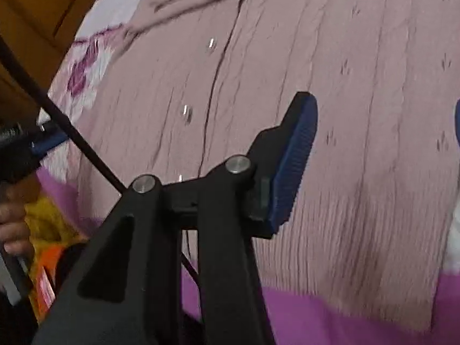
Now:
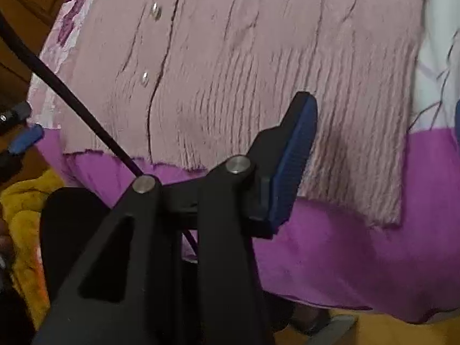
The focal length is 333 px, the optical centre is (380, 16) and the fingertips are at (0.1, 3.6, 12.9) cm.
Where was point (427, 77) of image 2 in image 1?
out of view
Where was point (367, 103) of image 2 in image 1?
[408, 250]
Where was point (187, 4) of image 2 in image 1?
[221, 115]
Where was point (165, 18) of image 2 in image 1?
[196, 124]
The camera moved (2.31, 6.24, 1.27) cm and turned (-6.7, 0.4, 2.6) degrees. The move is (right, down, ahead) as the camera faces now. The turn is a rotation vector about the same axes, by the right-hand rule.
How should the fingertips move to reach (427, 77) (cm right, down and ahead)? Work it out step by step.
In image 1: out of view, so can't triangulate
Depth ≈ 13.6 cm
Right of the camera = (x - centre x) · depth / focal length = (427 - 380) · 13.6 / 333 = 1.9 cm
Down from the camera = (y - centre y) · depth / focal length = (77 - 16) · 13.6 / 333 = 2.5 cm
Offset = (right, down, depth) - fingertips = (1.9, 2.5, 13.6) - (0.1, 3.6, 12.9) = (1.8, -1.1, 0.7) cm
Would closing now pinch that exact spot? maybe
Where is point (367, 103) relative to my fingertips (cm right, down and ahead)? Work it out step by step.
In image 1: (408, 250)
Lens distortion: too large to triangulate
Depth ≈ 13.4 cm
Right of the camera = (x - centre x) · depth / focal length = (367 - 380) · 13.4 / 333 = -0.5 cm
Down from the camera = (y - centre y) · depth / focal length = (103 - 16) · 13.4 / 333 = 3.5 cm
Offset = (right, down, depth) - fingertips = (-0.5, 3.5, 13.4) - (0.1, 3.6, 12.9) = (-0.6, -0.1, 0.5) cm
Would closing now pinch that exact spot? yes
